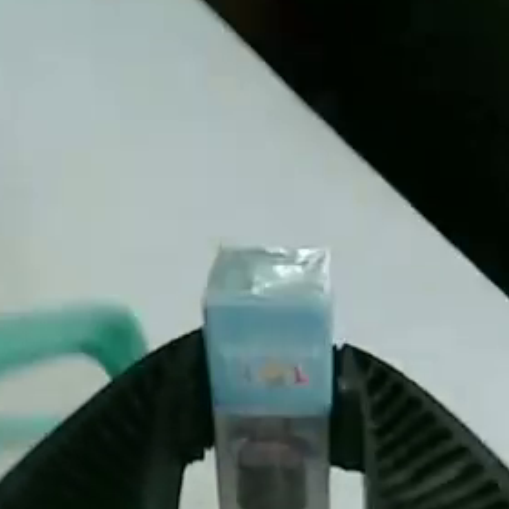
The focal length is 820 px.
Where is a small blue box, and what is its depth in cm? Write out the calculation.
Position in the image: (271, 466)
Opposite edges: (215, 437), (329, 437)
Span in the image = 329 - 215 = 114 px
Physical span ≈ 1.9 cm
Depth = focal length × physical span / span in the image = 820 × 1.9 / 114 = 13.7 cm
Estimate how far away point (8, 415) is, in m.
0.375
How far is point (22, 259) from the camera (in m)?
0.419
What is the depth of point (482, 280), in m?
0.538
